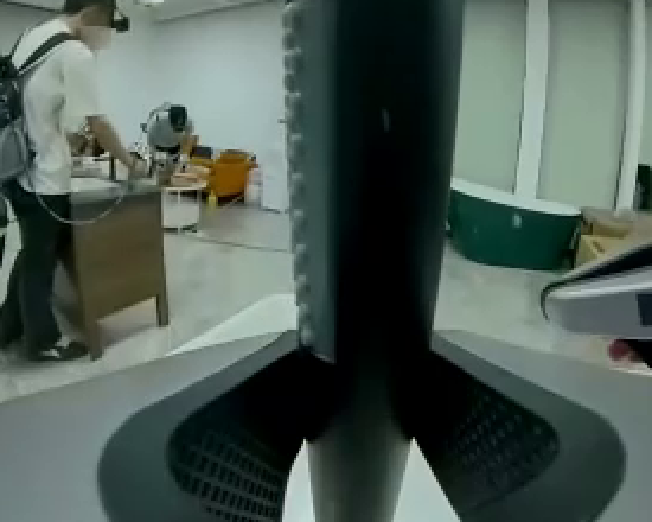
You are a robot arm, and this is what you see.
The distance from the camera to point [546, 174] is 300 cm.
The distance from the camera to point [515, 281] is 270 cm.
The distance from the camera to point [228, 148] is 471 cm.
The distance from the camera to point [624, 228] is 210 cm.
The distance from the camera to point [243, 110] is 439 cm.
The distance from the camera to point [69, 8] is 108 cm.
